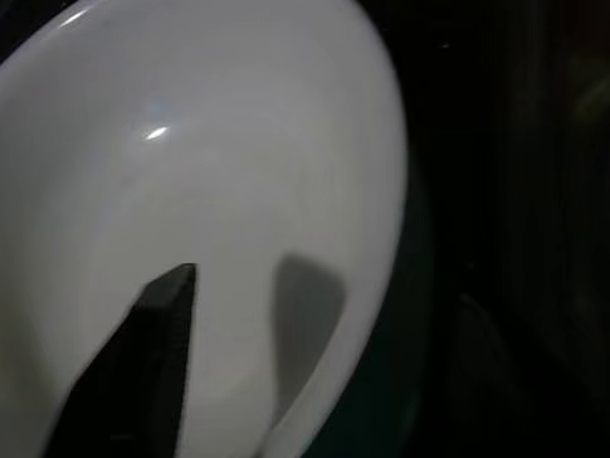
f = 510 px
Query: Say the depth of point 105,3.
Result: 13.8 cm
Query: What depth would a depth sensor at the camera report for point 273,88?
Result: 13.9 cm
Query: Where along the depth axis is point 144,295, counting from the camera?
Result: 9.0 cm
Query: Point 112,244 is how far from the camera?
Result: 16.2 cm
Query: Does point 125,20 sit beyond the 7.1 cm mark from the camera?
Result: Yes
